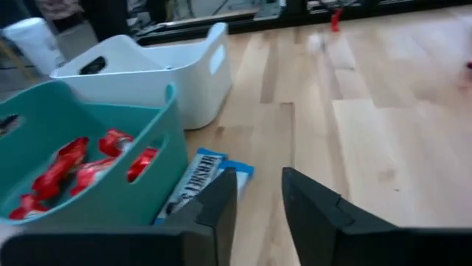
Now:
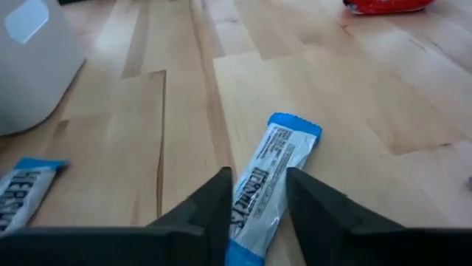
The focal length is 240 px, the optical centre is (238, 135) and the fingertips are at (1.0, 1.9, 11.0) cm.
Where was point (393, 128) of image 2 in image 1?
out of view
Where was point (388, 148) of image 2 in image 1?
out of view
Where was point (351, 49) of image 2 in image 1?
[467, 111]
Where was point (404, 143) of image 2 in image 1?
out of view
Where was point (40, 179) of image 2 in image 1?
[216, 163]
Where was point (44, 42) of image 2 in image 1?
[219, 73]
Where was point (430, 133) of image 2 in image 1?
out of view
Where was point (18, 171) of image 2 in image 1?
[203, 155]
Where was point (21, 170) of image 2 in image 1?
[203, 155]
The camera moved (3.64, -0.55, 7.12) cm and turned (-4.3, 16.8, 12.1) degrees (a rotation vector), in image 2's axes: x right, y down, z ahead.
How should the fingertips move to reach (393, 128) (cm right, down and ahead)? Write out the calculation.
Same point in image 1: out of view, so can't triangulate
Estimated depth ≈ 14.5 cm
Right of the camera = (x - centre x) · depth / focal length = (393 - 238) · 14.5 / 240 = 9.4 cm
Down from the camera = (y - centre y) · depth / focal length = (128 - 135) · 14.5 / 240 = -0.4 cm
From the fingertips = (right, down, depth) - fingertips = (9.4, -0.4, 14.5) - (1.0, 1.9, 11.0) = (8.4, -2.3, 3.5) cm
Between the fingers? no
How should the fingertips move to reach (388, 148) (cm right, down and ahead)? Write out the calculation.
Same point in image 1: out of view, so can't triangulate
Estimated depth ≈ 13.6 cm
Right of the camera = (x - centre x) · depth / focal length = (388 - 238) · 13.6 / 240 = 8.5 cm
Down from the camera = (y - centre y) · depth / focal length = (148 - 135) · 13.6 / 240 = 0.7 cm
From the fingertips = (right, down, depth) - fingertips = (8.5, 0.7, 13.6) - (1.0, 1.9, 11.0) = (7.5, -1.2, 2.6) cm
Between the fingers? no
